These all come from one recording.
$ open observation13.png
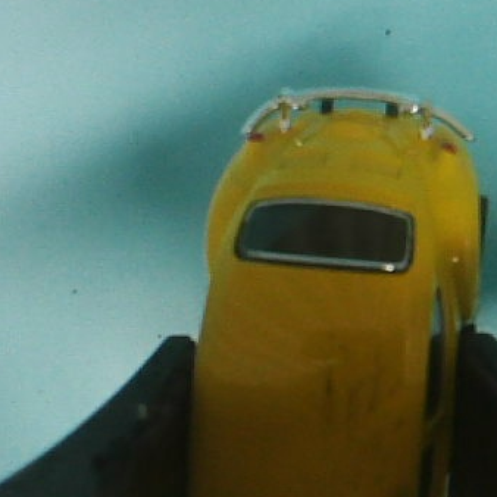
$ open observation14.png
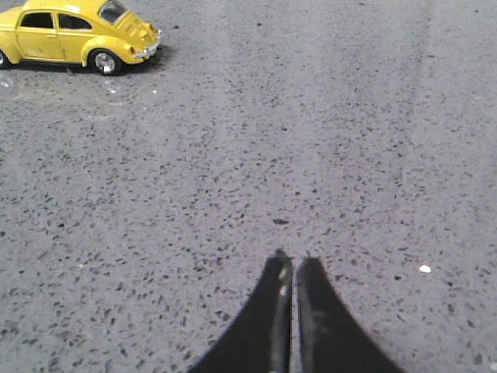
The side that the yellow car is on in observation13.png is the right.
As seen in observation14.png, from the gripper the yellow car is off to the left.
